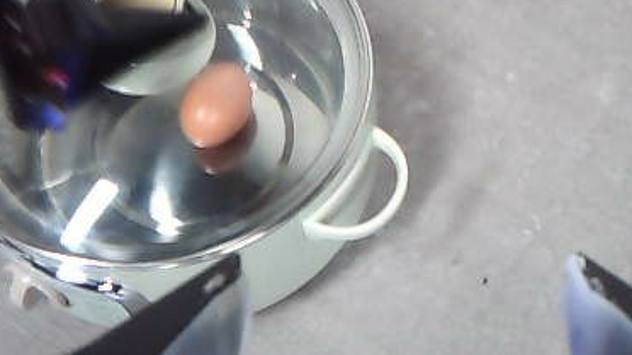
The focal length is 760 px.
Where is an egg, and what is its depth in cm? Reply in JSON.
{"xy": [216, 102], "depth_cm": 48.1}
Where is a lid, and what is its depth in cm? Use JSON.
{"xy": [114, 187], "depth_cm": 51.0}
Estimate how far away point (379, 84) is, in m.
0.590
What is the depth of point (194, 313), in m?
0.103
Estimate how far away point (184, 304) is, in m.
0.105
